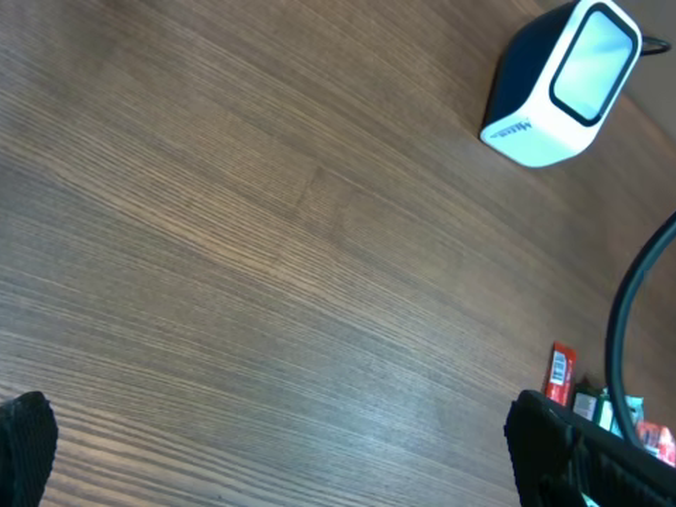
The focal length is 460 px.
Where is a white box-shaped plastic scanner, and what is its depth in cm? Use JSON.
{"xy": [572, 54], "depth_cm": 37.0}
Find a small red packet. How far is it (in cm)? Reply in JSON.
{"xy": [559, 378], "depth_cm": 47.7}
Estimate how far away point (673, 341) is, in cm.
57.5
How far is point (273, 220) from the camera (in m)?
0.341
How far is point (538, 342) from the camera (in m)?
0.466
